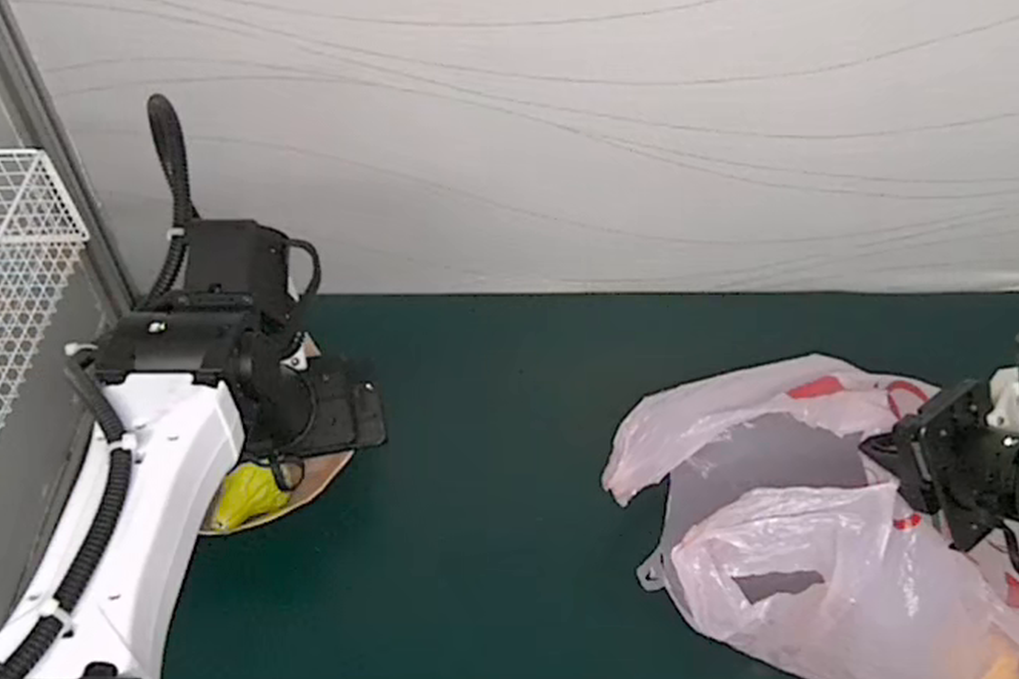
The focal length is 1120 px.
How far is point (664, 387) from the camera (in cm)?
99.7
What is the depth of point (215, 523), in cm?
97.1
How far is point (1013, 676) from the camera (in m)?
0.896
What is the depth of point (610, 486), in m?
0.969
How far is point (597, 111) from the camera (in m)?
1.109
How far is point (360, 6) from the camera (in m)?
1.007
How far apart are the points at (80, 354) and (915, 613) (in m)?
0.560
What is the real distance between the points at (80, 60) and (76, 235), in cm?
31.2
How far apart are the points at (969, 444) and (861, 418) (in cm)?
11.9
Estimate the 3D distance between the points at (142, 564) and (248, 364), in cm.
14.3
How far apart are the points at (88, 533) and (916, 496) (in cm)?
50.7
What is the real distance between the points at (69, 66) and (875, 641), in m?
0.884
